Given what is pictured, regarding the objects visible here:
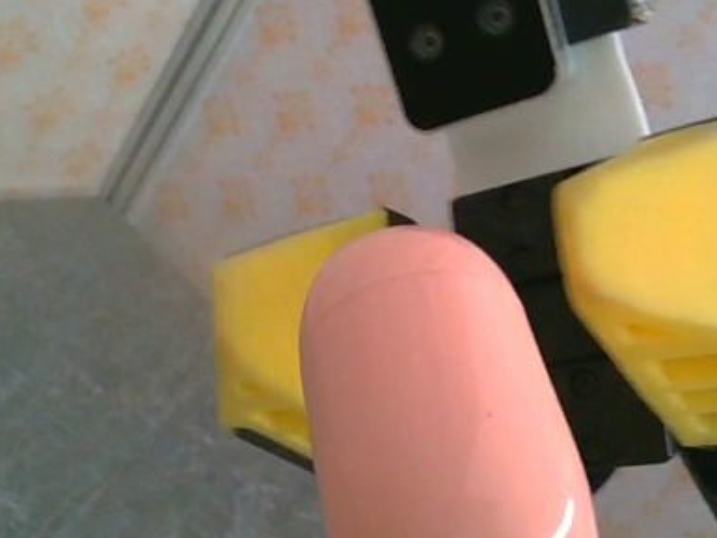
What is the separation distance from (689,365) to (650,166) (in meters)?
0.03

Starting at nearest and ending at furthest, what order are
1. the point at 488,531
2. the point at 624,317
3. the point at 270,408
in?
1. the point at 488,531
2. the point at 624,317
3. the point at 270,408

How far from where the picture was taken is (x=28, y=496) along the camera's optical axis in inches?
20.55

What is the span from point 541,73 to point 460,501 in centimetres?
13.6

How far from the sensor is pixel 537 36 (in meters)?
0.17

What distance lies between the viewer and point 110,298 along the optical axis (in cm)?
75.3

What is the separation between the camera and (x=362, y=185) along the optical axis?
2.658 ft

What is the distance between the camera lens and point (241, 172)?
872 mm

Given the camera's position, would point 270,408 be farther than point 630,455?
No

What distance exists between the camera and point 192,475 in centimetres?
62.1

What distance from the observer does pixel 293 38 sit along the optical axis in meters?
0.82

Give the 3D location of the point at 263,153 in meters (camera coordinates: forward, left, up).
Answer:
(0.857, 0.105, 0.129)

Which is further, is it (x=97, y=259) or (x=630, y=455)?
(x=97, y=259)

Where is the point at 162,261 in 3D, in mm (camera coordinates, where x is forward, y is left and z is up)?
(861, 218, 7)

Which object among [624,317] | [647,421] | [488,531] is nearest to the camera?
[488,531]

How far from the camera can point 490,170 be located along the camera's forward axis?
19.1 centimetres

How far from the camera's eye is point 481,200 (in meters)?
0.17

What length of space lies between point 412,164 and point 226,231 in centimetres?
24.7

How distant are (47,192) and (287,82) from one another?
0.29m

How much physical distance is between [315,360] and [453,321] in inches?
0.54

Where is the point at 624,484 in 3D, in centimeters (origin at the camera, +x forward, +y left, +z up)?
(72.1, -27.6, -22.4)

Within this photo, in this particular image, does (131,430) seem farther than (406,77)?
Yes

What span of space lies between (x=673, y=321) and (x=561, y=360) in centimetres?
7.8
